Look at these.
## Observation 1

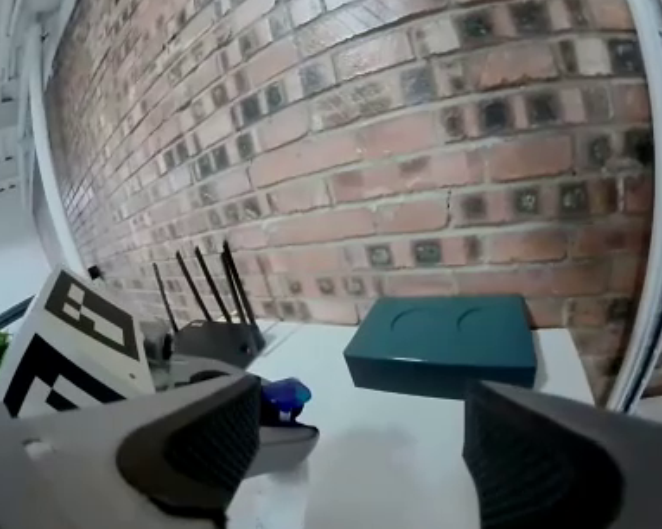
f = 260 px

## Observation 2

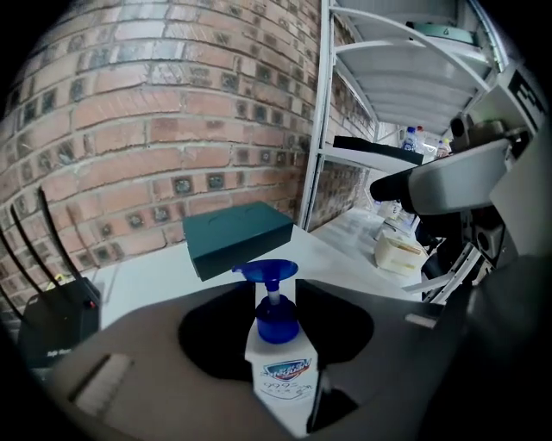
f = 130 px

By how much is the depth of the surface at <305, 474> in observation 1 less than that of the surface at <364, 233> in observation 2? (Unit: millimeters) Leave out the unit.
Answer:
442
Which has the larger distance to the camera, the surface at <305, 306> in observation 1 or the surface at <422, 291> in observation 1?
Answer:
surface at <305, 306> in observation 1
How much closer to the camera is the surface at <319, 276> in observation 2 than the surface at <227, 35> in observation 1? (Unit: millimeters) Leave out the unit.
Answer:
127
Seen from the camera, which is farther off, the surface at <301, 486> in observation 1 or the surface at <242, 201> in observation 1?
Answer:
surface at <242, 201> in observation 1
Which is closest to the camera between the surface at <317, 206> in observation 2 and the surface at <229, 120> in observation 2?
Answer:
surface at <229, 120> in observation 2
